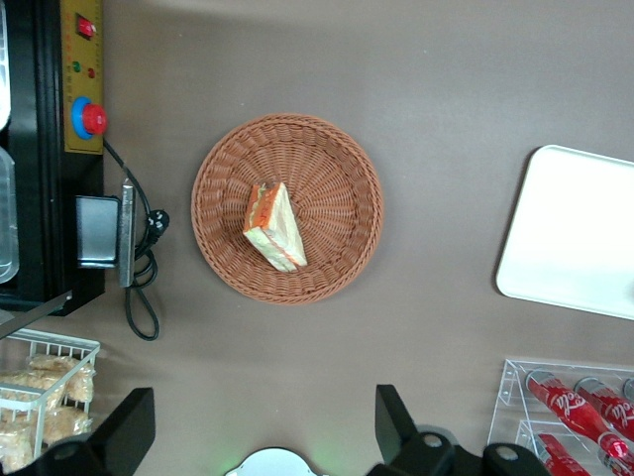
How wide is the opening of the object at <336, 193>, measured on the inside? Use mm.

273

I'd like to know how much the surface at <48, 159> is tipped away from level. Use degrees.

60

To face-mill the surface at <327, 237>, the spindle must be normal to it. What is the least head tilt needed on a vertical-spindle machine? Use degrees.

1

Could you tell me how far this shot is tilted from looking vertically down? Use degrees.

10

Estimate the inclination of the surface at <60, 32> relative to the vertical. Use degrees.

2

